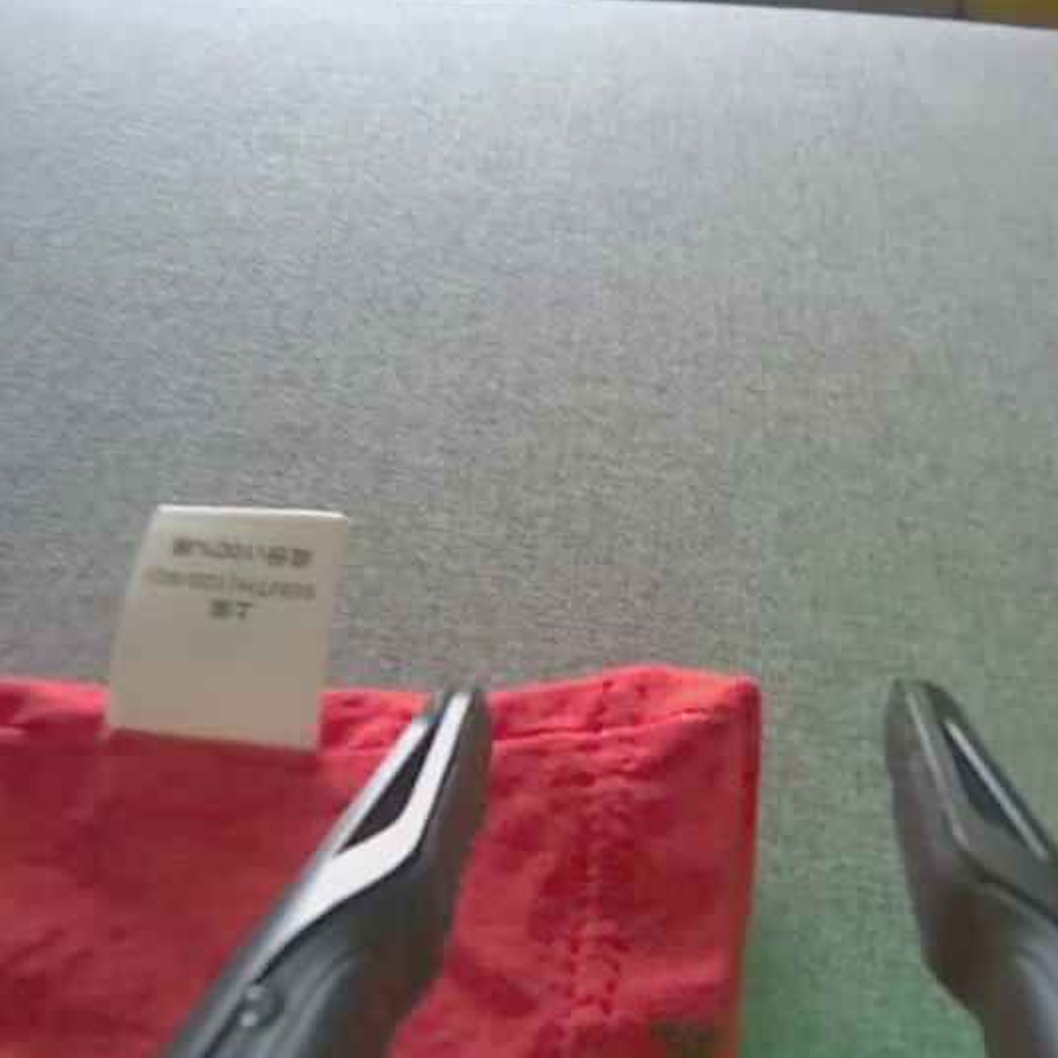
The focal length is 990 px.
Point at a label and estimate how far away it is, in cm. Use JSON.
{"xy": [227, 625], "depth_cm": 13.1}
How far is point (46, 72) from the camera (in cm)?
22.7
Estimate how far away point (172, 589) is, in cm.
13.1
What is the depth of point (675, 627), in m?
0.146
